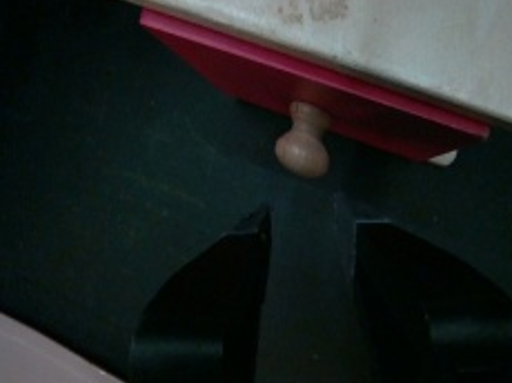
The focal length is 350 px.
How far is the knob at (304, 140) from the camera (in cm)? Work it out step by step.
True span ≈ 1.9 cm
Edge pixels: (277, 140), (321, 140)
Span in the image = 321 - 277 = 44 px
Depth = focal length · true span / span in the image = 350 · 1.9 / 44 = 15.1 cm
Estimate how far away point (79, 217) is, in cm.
22.7
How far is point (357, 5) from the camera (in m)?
0.097
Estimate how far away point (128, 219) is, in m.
0.222
